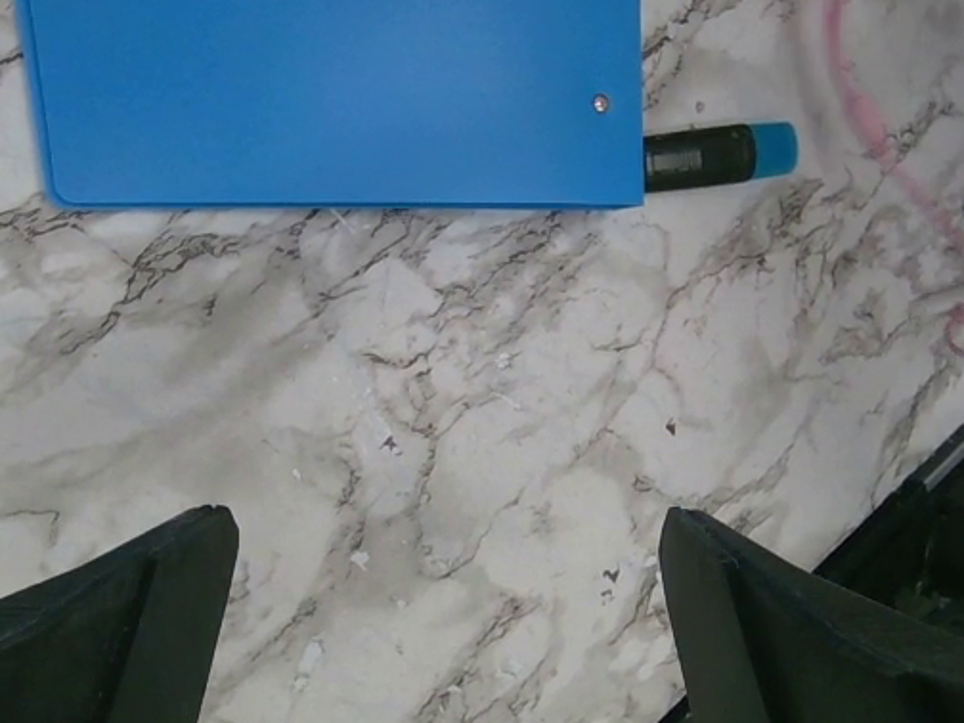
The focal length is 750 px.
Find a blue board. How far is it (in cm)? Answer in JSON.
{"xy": [234, 83], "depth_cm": 24.5}
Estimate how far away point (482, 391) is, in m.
0.317
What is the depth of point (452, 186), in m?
0.283
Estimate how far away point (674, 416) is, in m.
0.377
